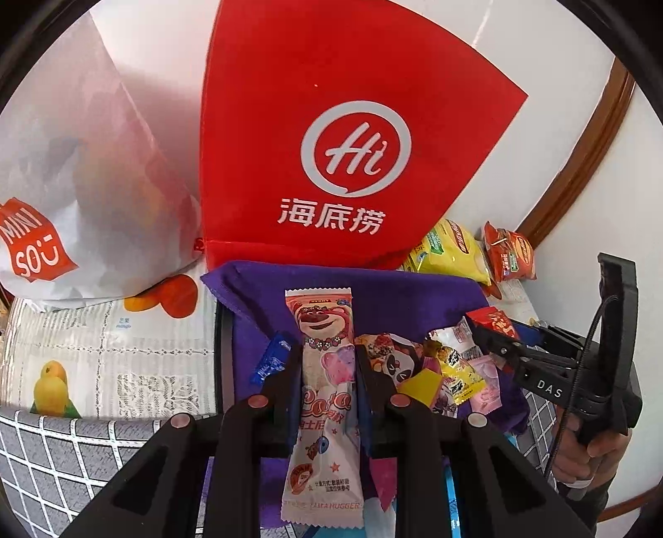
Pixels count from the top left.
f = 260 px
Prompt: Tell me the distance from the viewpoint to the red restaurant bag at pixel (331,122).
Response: 153 mm.

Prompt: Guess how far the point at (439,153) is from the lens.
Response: 181 mm.

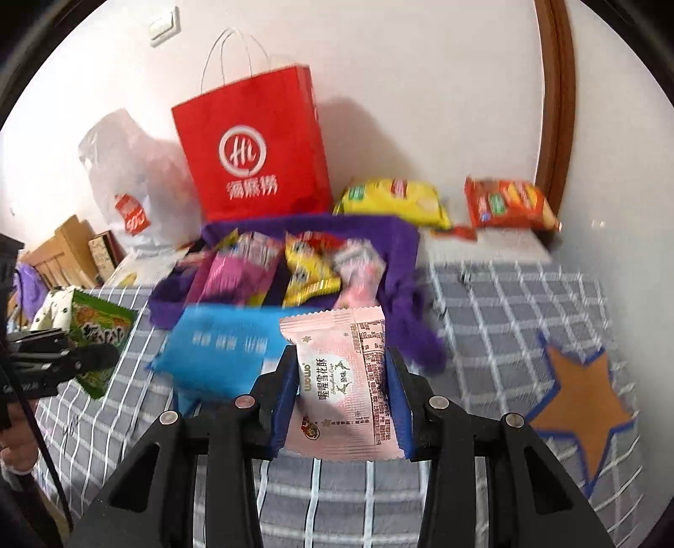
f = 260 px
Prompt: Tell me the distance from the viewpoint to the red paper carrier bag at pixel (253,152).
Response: 344 mm.

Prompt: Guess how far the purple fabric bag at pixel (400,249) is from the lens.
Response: 315 mm.

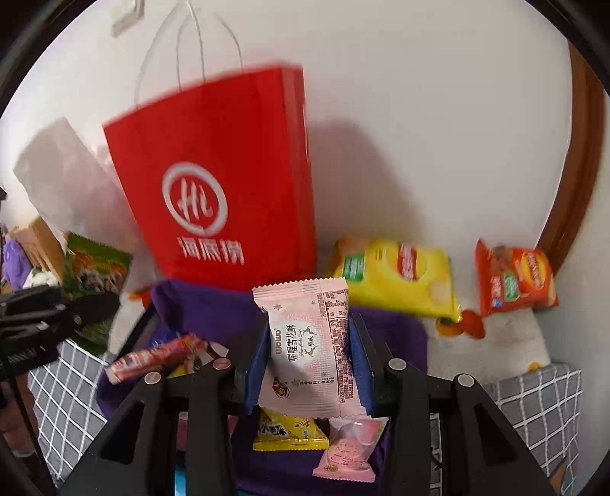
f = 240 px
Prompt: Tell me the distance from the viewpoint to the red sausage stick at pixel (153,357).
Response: 189 mm.

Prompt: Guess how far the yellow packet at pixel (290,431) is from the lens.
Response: 155 mm.

